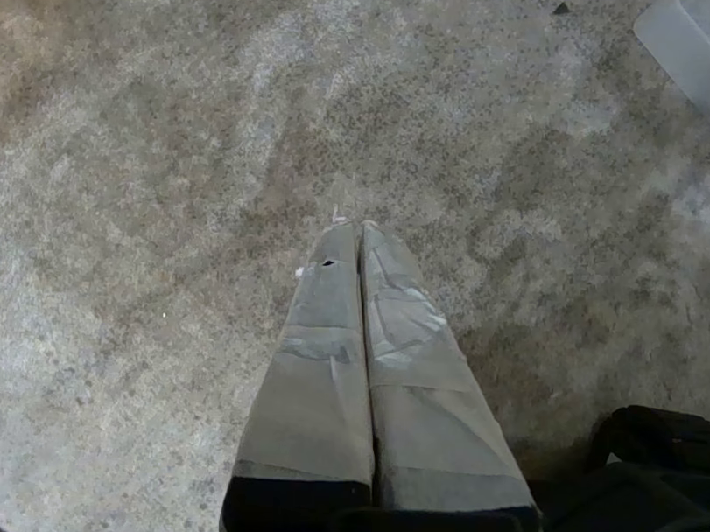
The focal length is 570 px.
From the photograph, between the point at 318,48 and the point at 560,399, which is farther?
the point at 560,399

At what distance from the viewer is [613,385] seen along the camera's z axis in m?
0.578

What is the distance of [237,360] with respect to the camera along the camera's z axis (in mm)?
534

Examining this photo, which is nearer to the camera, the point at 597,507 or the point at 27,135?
the point at 597,507

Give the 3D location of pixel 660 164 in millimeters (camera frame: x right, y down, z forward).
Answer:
(281, -95, 555)

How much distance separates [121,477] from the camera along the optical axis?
537mm

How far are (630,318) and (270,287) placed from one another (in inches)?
13.71

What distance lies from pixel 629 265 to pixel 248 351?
37.1 cm

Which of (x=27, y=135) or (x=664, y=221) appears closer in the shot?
(x=27, y=135)

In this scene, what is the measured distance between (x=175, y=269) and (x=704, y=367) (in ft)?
1.709

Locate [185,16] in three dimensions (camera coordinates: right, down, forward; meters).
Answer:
(-0.152, -0.222, 0.492)

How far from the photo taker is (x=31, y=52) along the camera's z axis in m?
0.480

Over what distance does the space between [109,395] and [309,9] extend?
1.329ft

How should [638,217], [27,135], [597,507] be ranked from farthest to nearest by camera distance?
[638,217] > [27,135] > [597,507]

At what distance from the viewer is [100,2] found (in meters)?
0.482

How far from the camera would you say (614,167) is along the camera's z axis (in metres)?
0.550

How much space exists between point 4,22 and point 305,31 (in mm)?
268

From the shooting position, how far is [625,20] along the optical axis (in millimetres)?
535

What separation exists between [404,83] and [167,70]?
8.43 inches

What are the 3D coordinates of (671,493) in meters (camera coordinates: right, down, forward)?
(0.185, 0.135, 0.352)

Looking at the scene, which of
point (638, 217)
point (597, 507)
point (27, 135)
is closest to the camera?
point (597, 507)

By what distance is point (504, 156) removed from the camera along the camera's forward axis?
0.538 m

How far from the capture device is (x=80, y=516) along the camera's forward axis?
538 millimetres
